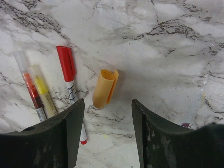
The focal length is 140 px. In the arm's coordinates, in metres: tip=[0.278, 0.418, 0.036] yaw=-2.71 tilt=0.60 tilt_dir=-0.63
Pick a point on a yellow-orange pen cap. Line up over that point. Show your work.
Yellow-orange pen cap: at (104, 88)
Going straight down, the gripper lands at: (109, 101)
Gap right in the picture ≈ -0.002 m
Gap up in the picture ≈ 0.017 m
Picture right, in the arm's axes = (cos(yaw), sin(yaw)) = (cos(-2.71), sin(-2.71)) = (-0.908, -0.418)
Picture up, in the arm's axes = (-sin(yaw), cos(yaw)) = (0.418, -0.908)
Move = gap right × picture right + gap up × picture up = -0.002 × (-0.908, -0.418) + 0.017 × (0.418, -0.908) = (0.009, -0.015) m
New position = tip + move = (0.278, 0.418) + (0.009, -0.015) = (0.287, 0.403) m
Distance to move = √(0.009² + (-0.015)²) = 0.017 m
Lined up already (within 0.02 m)? 0.017 < 0.02, so yes
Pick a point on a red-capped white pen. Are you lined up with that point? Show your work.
Red-capped white pen: at (70, 78)
Going straight down, the gripper lands at: (109, 101)
Gap right in the picture ≈ -0.050 m
Gap up in the picture ≈ 0.021 m
Picture right, in the arm's axes = (cos(yaw), sin(yaw)) = (cos(-2.71), sin(-2.71)) = (-0.908, -0.418)
Picture up, in the arm's axes = (-sin(yaw), cos(yaw)) = (0.418, -0.908)
Move = gap right × picture right + gap up × picture up = -0.050 × (-0.908, -0.418) + 0.021 × (0.418, -0.908) = (0.054, 0.002) m
New position = tip + move = (0.278, 0.418) + (0.054, 0.002) = (0.332, 0.420) m
Distance to move = √(0.054² + 0.002²) = 0.054 m
Lined up (within 0.02 m)? 0.054 ≥ 0.02, so no
